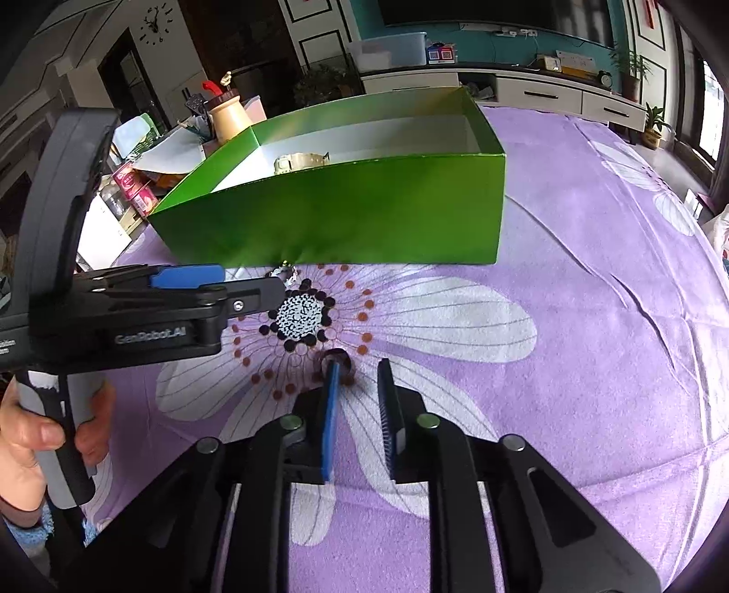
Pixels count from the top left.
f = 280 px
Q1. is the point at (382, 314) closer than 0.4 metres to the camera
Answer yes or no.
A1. yes

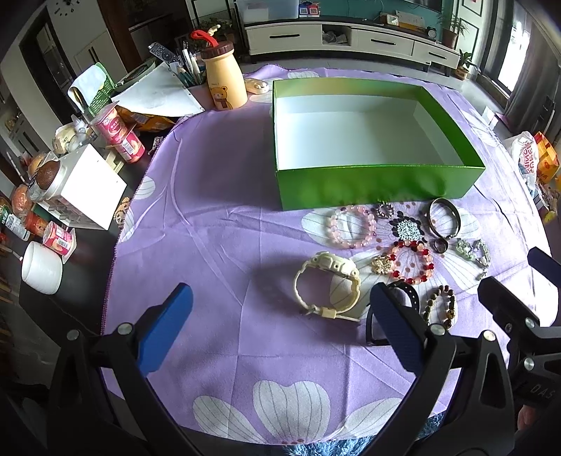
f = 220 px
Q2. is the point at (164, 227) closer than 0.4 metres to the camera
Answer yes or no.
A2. yes

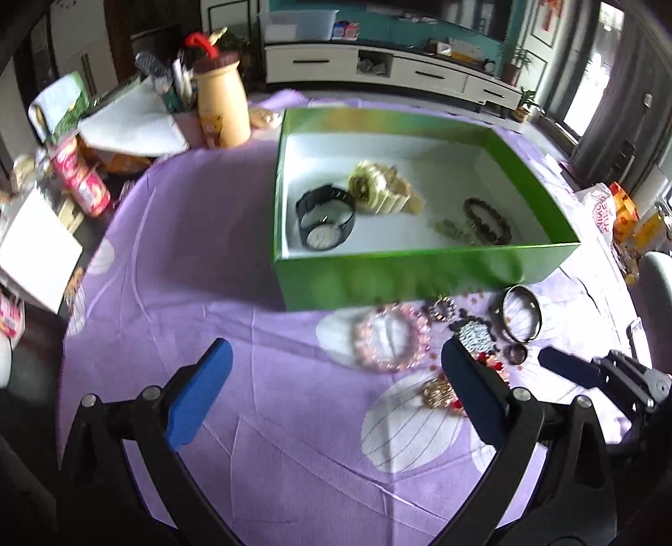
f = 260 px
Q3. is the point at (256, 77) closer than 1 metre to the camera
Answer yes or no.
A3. no

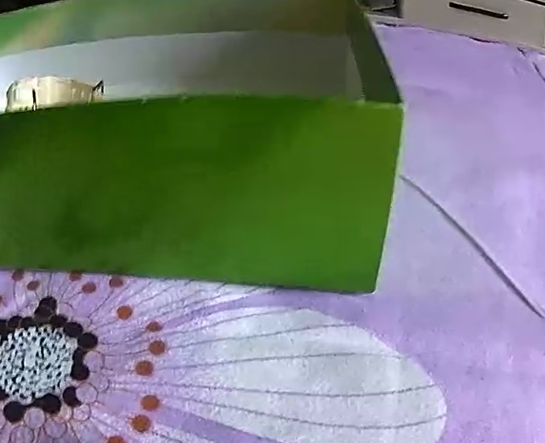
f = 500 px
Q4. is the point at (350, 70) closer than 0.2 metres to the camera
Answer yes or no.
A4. no

